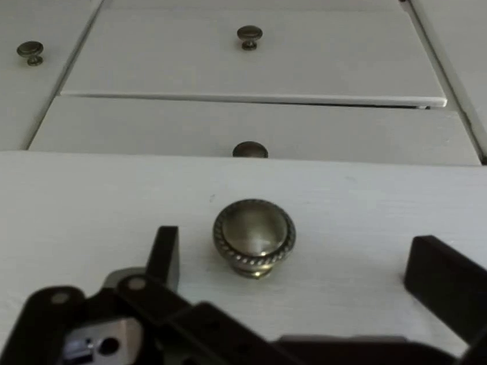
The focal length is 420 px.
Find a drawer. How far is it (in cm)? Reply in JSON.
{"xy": [332, 57], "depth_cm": 48.3}
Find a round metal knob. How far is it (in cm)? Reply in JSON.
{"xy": [32, 48], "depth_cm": 48.8}
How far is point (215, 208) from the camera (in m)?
0.20
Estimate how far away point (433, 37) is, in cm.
52.3
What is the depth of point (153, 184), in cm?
21.4
